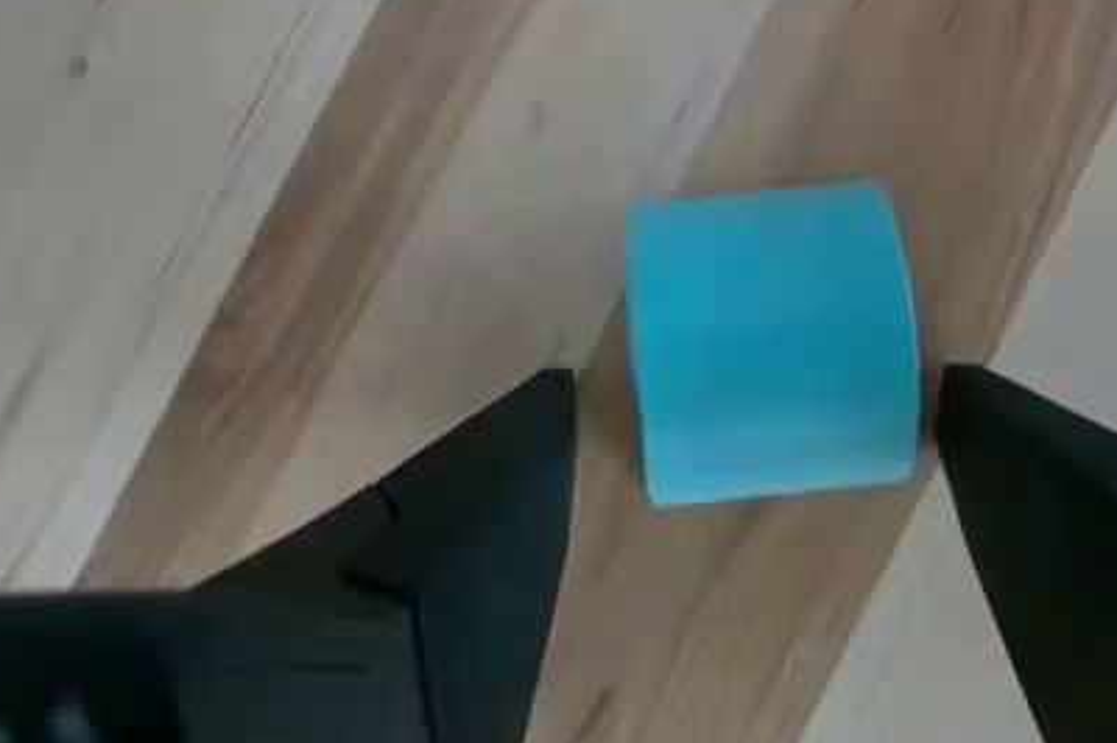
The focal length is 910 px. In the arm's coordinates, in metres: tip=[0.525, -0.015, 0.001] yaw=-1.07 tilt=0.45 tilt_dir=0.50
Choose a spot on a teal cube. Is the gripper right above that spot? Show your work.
Teal cube: pixel (774, 342)
Spot straight below the gripper: (775, 403)
Offset right in the image ≈ -0.001 m
Offset up in the image ≈ 0.007 m
Image right, in the arm's axes = (cos(yaw), sin(yaw)) = (cos(-1.07), sin(-1.07)) = (0.480, -0.877)
Image up, in the arm's axes = (-sin(yaw), cos(yaw)) = (0.877, 0.480)
Move = offset right × image right + offset up × image up = -0.001 × (0.480, -0.877) + 0.007 × (0.877, 0.480) = (0.006, 0.004) m
Target = tip + move = (0.525, -0.015) + (0.006, 0.004) = (0.531, -0.011) m
Distance to move = √(0.006² + 0.004²) = 0.007 m
Lined up (within 0.02 m)? 0.007 < 0.02, so yes
